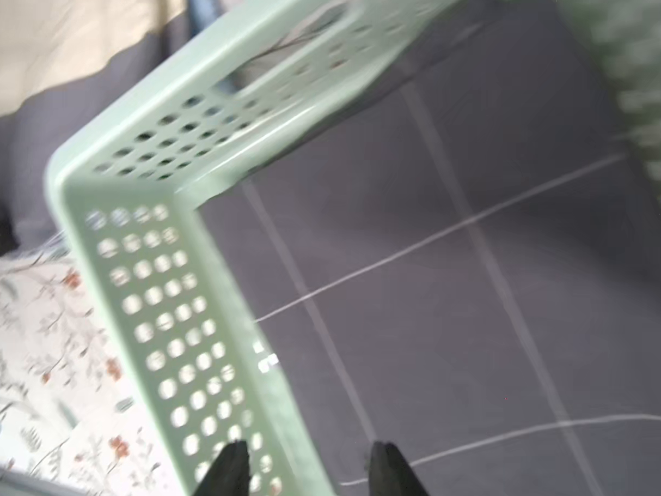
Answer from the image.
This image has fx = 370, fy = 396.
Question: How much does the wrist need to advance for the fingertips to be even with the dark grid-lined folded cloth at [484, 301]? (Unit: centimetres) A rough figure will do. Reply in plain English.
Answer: The forward distance from the fingertips along the tool axis to the dark grid-lined folded cloth at [484, 301] is 7 centimetres.

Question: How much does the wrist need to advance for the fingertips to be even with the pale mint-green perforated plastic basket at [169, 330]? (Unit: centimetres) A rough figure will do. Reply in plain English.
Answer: The forward distance from the fingertips along the tool axis to the pale mint-green perforated plastic basket at [169, 330] is 10 centimetres.

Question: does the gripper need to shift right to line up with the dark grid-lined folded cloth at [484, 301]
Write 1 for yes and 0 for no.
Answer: 1

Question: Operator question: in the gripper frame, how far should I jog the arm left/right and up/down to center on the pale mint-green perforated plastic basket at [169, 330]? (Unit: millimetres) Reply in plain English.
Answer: The sideways and vertical offset from the gripper's axis to the pale mint-green perforated plastic basket at [169, 330] is 82 millimetres left and 37 millimetres down.

